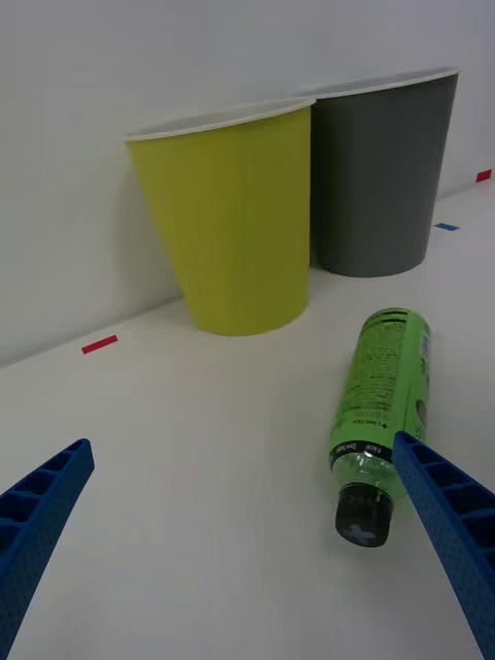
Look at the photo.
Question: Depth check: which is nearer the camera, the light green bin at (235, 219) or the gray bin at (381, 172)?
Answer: the light green bin

